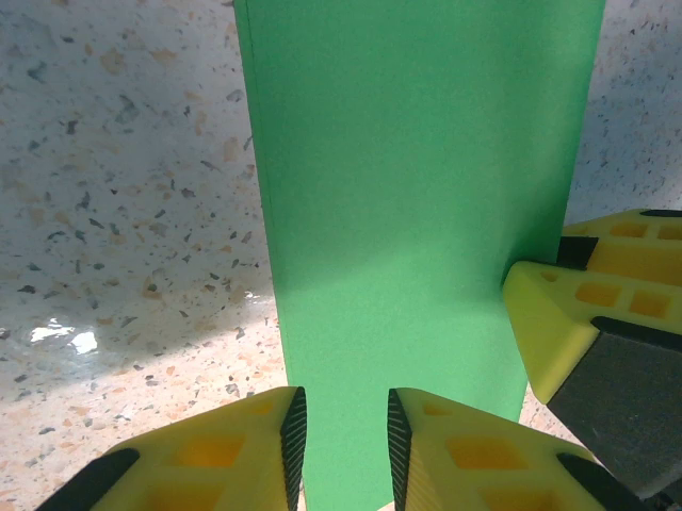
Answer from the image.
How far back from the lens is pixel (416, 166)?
4.5in
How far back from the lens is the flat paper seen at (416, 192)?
4.6in
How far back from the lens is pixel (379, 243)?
4.6in
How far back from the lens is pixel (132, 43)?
3.0in
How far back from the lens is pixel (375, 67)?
3.9in
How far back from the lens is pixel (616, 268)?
5.2in
